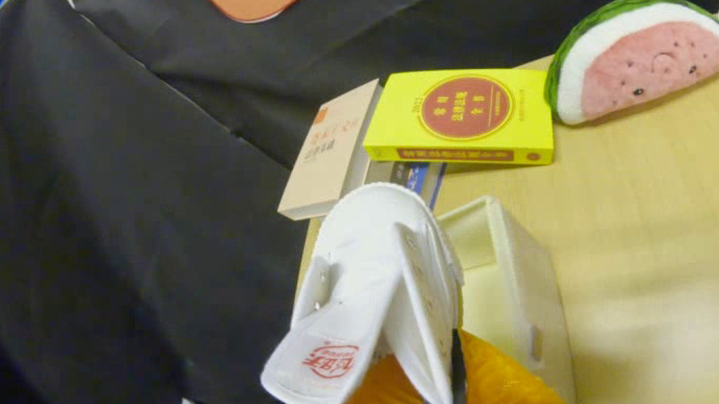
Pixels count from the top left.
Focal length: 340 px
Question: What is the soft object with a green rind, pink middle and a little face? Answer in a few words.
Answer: A watermelon slice plush toy

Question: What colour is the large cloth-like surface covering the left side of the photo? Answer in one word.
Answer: Black

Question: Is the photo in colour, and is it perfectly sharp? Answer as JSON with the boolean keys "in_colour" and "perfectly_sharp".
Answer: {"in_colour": true, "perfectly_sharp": false}

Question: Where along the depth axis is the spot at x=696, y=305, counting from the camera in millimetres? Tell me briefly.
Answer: Close to 189 millimetres.

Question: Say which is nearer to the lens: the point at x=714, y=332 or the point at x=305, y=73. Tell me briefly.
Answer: The point at x=714, y=332, it seems.

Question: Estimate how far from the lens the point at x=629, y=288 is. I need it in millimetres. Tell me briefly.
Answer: Maybe 256 millimetres.

